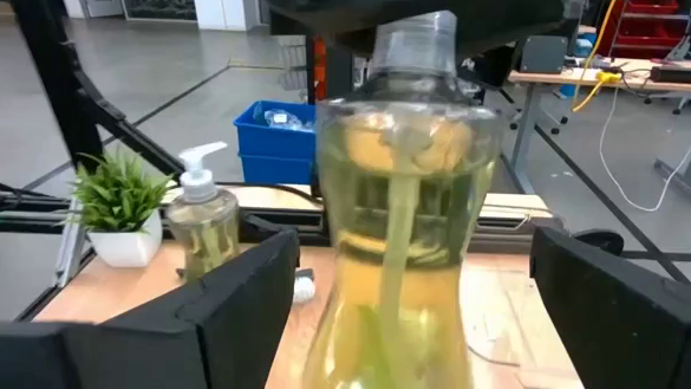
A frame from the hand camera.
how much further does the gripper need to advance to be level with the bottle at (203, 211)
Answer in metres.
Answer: 0.208 m.
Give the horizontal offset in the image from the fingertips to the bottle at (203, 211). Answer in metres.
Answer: Left: 0.163 m.
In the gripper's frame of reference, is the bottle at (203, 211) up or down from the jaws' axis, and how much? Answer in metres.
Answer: Down: 0.090 m.
